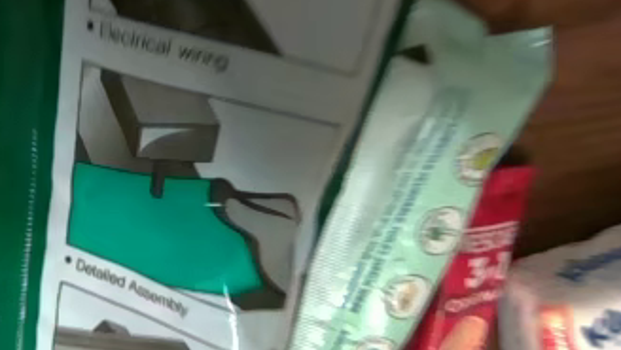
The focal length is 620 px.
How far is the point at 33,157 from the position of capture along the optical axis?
0.377 feet

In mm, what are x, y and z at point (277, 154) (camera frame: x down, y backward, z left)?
(-4, -116, 7)

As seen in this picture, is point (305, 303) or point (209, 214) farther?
point (305, 303)

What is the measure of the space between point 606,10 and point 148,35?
0.427 ft

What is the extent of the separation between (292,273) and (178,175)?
3.1 centimetres

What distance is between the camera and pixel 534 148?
0.617ft

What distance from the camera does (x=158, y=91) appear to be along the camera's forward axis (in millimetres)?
109

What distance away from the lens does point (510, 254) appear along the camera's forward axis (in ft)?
0.63

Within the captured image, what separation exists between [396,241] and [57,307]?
8.1cm

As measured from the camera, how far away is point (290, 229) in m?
0.12

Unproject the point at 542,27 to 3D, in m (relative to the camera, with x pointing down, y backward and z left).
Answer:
(-0.038, -0.177, -0.059)

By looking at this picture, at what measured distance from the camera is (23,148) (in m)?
0.12

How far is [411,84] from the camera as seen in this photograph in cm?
14.2

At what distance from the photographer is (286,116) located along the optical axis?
0.12m

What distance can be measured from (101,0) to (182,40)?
0.052 ft

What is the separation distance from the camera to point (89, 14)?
4.19 inches

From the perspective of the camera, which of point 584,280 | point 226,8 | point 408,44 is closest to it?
point 226,8

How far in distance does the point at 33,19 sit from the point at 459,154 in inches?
3.80

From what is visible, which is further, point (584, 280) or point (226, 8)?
point (584, 280)

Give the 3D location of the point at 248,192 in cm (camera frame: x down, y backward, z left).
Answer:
(0.3, -11.5, 1.2)

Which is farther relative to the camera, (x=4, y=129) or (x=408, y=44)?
(x=408, y=44)

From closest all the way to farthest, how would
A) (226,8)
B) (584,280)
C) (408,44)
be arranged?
(226,8)
(408,44)
(584,280)

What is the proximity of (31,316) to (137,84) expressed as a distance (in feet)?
0.18
